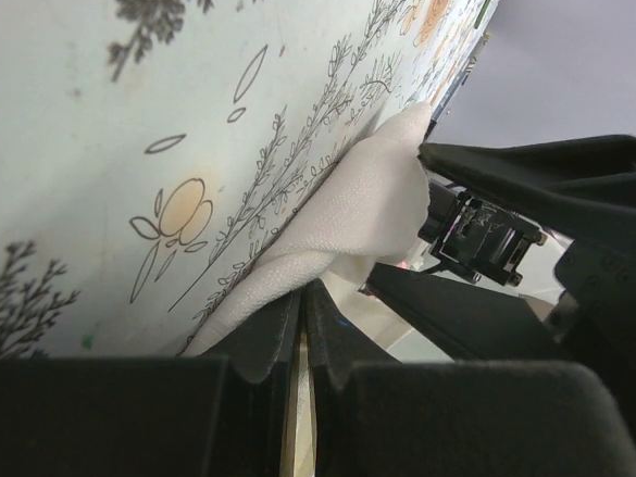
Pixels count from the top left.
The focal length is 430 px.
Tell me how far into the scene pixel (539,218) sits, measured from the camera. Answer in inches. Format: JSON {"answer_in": 4.6}
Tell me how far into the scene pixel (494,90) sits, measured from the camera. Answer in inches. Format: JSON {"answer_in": 25.3}
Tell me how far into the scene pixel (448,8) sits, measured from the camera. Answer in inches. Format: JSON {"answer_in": 7.6}
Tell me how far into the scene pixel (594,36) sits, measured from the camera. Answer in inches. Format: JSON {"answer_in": 20.4}
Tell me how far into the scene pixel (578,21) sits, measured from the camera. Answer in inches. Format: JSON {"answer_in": 20.2}
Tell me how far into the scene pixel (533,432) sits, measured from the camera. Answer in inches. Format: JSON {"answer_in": 1.2}
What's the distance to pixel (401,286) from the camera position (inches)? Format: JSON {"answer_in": 6.2}
